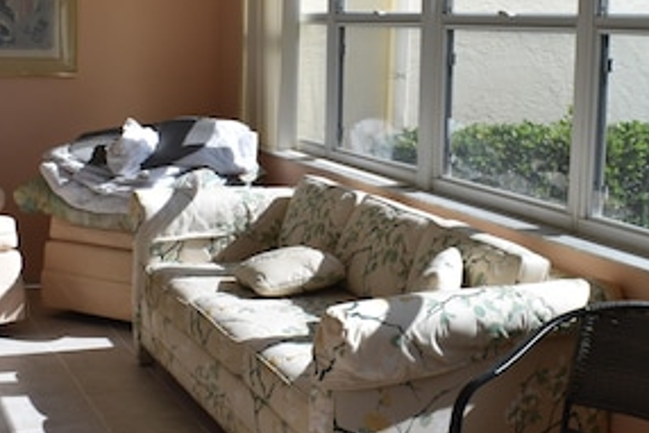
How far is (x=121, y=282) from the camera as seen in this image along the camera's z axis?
18.5ft

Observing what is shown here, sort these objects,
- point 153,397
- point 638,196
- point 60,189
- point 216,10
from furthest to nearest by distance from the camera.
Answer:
point 216,10 > point 60,189 > point 153,397 > point 638,196

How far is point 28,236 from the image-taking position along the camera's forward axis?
665 cm

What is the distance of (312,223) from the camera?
190 inches

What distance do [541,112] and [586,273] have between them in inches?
27.9

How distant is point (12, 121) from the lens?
256 inches

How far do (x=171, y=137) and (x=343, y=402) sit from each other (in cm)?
296

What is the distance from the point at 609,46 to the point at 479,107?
0.82 meters

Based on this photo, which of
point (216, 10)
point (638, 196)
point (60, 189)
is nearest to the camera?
point (638, 196)

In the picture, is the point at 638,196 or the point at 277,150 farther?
the point at 277,150

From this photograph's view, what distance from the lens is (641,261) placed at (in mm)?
3511

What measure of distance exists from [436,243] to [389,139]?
1.40 m

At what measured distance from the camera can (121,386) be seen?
4879 mm

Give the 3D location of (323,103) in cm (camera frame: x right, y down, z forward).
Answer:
(0, -56, 599)

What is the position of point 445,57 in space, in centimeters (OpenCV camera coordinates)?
(47, -61, 471)

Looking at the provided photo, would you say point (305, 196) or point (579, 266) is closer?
point (579, 266)

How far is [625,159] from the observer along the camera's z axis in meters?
3.75

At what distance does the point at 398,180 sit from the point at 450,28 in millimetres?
761

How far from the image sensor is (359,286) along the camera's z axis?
4.39 metres

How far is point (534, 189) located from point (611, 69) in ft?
1.97

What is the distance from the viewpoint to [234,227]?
199 inches

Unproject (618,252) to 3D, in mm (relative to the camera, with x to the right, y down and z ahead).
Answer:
(883, 109, 3651)

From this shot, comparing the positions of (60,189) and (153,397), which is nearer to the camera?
(153,397)
